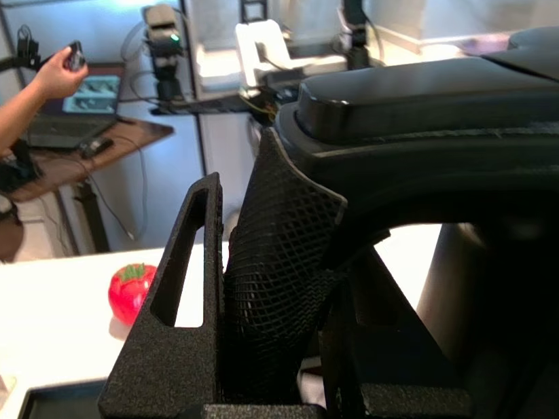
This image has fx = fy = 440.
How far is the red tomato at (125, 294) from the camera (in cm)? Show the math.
Actual size ~ 6.8 cm
Opposite edges: (115, 317), (139, 264)
Size in pixels = sqrt((139 - 115)**2 + (317 - 264)**2) = 58 px
Depth = focal length * actual size / size in pixels = 440 * 6.8 / 58 = 51.6 cm
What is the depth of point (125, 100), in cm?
152.2
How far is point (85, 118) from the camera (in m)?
1.44
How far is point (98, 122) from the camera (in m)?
1.42
